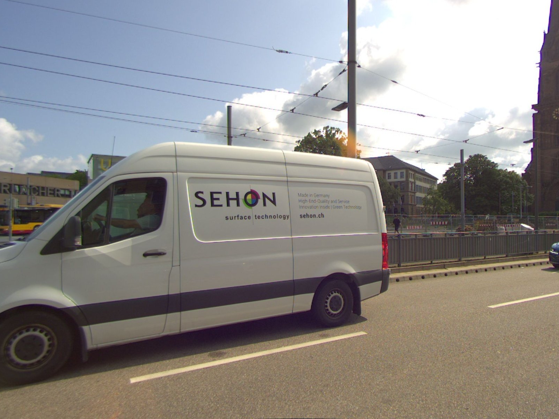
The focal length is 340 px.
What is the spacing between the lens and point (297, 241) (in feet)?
15.9

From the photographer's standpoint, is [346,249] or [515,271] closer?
[346,249]

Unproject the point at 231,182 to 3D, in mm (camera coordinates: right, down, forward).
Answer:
(-701, -391, 5123)

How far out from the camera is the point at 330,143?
70203 millimetres

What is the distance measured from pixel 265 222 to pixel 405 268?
2897 millimetres

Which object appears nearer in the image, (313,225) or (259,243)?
(259,243)

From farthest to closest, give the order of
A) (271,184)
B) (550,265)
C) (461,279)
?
(550,265) > (461,279) > (271,184)

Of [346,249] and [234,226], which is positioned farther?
[346,249]

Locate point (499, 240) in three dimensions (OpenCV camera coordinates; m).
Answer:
(8.33, 1.13, 12.52)

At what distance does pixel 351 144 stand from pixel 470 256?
66701 mm

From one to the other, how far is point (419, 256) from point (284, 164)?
296 cm

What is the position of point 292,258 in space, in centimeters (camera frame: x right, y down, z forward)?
(18, 65, 480)

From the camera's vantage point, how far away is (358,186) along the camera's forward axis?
556 centimetres

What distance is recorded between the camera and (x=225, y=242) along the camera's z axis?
14.3 feet

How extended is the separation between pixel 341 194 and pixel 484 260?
9.26 m

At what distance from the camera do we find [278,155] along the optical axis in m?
4.95

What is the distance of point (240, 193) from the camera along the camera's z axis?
4651 millimetres

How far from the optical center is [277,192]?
4851 millimetres

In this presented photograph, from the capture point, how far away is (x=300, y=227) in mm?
4940

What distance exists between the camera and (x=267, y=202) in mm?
5083

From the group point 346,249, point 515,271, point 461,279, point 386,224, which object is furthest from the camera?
point 515,271

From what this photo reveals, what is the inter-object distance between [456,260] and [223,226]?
9.49m

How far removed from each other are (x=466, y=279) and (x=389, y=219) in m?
4.85
